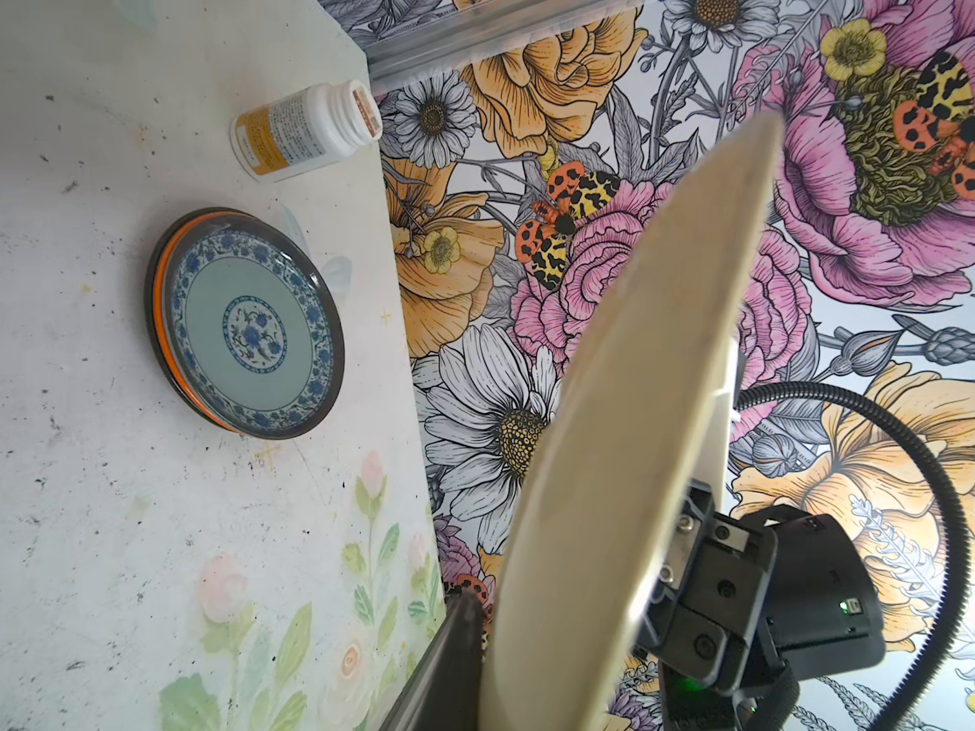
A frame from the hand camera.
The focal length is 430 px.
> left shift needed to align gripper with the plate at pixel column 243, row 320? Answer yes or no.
yes
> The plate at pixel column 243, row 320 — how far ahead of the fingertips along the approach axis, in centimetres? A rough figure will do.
23
